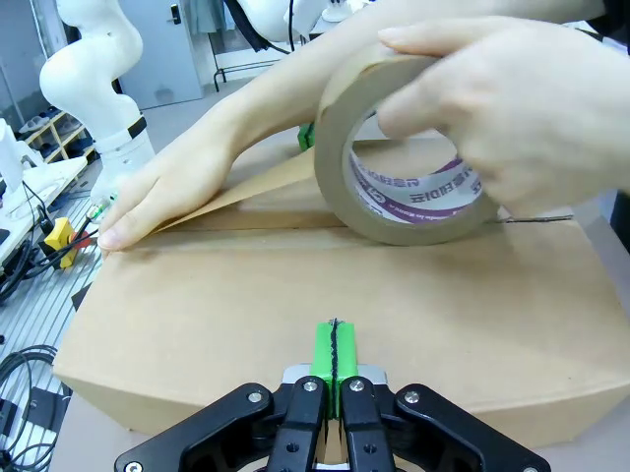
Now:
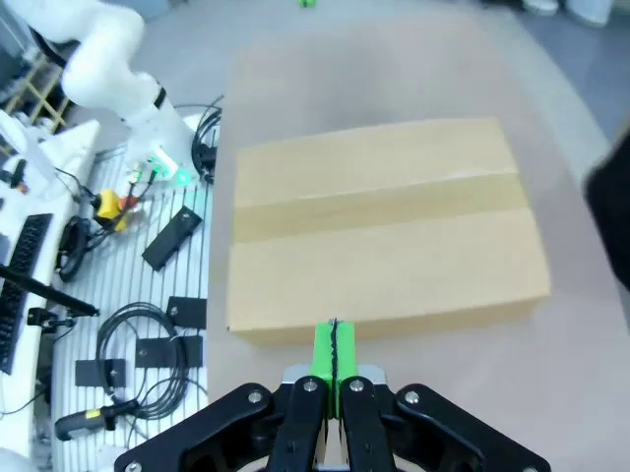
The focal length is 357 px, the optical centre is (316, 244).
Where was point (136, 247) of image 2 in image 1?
[72, 288]
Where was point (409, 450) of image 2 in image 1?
on the gripper
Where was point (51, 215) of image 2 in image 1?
[8, 233]
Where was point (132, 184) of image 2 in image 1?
[88, 219]
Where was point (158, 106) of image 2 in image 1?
[133, 135]
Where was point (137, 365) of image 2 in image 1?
[25, 416]
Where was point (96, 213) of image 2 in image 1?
[43, 239]
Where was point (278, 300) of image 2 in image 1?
[129, 342]
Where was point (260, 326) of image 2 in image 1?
[90, 377]
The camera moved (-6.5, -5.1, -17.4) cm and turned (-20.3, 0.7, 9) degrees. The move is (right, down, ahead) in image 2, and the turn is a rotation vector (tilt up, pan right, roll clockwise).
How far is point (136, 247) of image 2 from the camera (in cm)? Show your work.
Same point in image 1: (72, 288)
Lens distortion: too large to triangulate
Depth: about 75.4 cm
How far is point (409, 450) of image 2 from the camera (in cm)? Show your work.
Same point in image 1: it moves with the camera, so can't triangulate
Depth: about 9.4 cm
